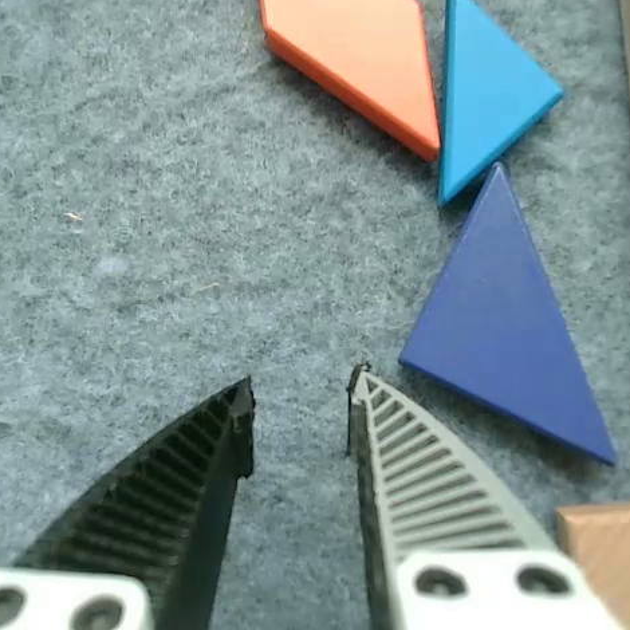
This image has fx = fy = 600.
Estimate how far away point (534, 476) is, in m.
0.13
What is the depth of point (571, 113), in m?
0.14
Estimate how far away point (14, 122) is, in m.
0.15
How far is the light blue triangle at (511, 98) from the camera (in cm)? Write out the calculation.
True size ≈ 2.3 cm
Opposite edges: (444, 96), (558, 101)
Size in the image = √((558 - 444)² + (101 - 96)²) = 114 px
Depth = focal length × true size / size in the image = 600 × 2.3 / 114 = 12.1 cm
